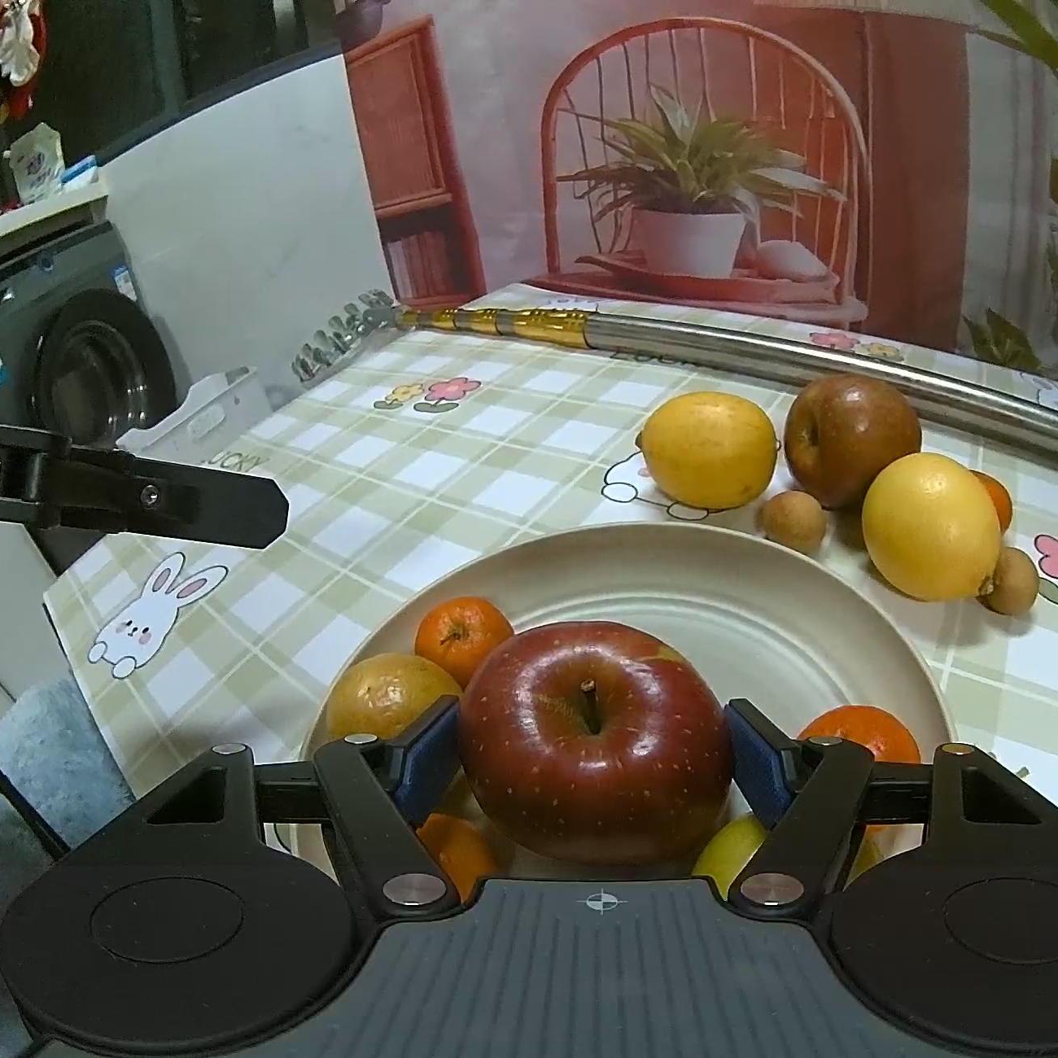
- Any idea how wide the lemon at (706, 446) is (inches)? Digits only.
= 2.4
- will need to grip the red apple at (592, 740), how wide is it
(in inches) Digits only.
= 2.2
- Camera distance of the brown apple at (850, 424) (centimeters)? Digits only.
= 24.3
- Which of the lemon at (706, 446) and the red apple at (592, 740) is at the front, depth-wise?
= red apple
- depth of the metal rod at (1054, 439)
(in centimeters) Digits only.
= 28.1
